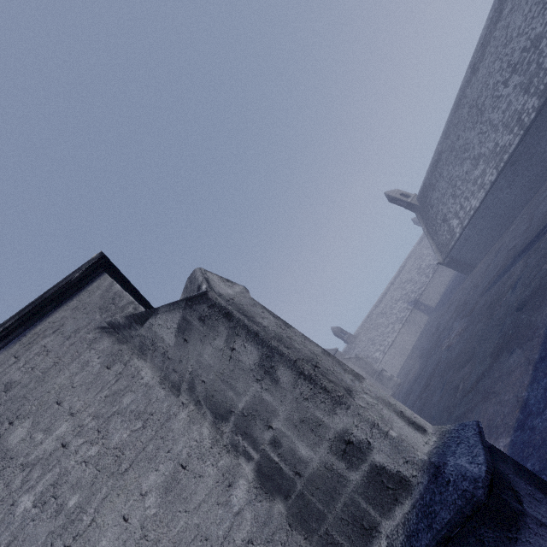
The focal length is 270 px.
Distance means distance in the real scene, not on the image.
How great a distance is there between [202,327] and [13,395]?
2.80 m

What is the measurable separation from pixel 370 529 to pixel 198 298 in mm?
2498

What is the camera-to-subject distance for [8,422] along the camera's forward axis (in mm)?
3330

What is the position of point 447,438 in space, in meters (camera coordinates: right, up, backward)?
(1.35, -1.27, -2.12)

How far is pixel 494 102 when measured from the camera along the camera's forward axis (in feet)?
69.4

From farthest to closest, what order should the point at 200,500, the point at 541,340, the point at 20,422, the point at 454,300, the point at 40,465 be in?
the point at 454,300 → the point at 541,340 → the point at 20,422 → the point at 40,465 → the point at 200,500

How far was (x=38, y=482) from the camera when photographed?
293 centimetres

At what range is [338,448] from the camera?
7.45 ft

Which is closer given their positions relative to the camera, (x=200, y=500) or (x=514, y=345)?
(x=200, y=500)

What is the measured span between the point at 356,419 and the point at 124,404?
2740 mm

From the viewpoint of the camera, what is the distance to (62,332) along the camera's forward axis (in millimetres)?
3980

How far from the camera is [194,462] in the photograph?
2.88 metres

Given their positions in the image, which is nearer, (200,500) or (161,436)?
(200,500)

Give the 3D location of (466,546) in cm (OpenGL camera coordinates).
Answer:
(122, -173, -173)

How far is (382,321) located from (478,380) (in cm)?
4114

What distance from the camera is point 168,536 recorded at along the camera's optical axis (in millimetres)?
2564

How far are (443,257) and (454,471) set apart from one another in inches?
1334

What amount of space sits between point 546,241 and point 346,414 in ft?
51.0

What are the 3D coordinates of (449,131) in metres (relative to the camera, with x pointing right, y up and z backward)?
(17.40, 14.03, -26.97)

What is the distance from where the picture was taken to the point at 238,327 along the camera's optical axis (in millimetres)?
2754

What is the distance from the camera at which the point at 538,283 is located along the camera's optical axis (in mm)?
10320

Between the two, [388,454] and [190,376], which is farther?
[190,376]

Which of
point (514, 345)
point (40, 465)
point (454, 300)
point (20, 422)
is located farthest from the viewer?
point (454, 300)
